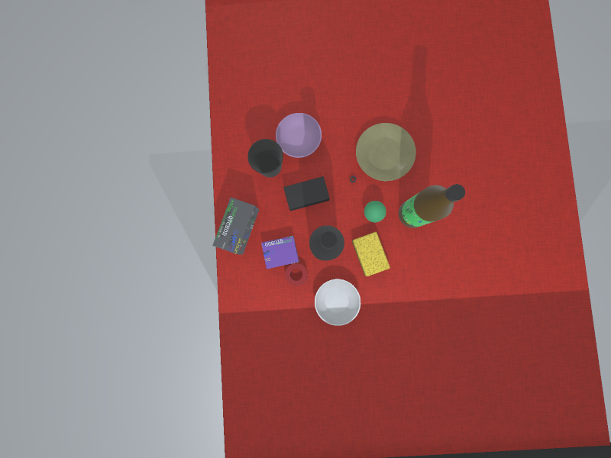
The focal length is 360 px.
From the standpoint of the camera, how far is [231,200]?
893 millimetres

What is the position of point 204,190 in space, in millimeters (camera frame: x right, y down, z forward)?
(-494, -188, 1739)

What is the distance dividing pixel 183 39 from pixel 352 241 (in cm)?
152.1

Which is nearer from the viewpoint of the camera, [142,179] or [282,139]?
[282,139]

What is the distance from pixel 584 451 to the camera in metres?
0.87

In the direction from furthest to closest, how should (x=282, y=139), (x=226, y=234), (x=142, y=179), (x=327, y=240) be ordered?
(x=142, y=179) → (x=282, y=139) → (x=226, y=234) → (x=327, y=240)

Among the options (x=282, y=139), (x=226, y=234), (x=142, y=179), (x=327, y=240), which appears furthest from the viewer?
(x=142, y=179)

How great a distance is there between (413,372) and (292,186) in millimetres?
575

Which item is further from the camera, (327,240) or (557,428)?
(557,428)

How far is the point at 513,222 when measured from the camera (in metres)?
0.94

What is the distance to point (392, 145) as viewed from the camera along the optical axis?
0.97m

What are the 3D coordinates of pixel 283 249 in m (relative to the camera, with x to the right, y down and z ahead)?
(-0.057, 0.053, 0.928)

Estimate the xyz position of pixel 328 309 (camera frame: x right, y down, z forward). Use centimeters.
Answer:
(6.1, 21.1, 93.4)

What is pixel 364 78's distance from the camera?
0.99 m

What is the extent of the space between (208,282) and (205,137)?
0.71 metres

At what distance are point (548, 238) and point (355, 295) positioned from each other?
53.2 cm

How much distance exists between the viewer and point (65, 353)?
1.69m

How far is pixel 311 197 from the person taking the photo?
0.93 metres

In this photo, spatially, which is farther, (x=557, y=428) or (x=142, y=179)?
(x=142, y=179)

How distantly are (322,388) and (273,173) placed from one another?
22.42 inches

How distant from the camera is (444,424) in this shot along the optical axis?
904 millimetres

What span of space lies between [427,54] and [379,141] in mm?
284

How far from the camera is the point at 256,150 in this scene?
916 mm
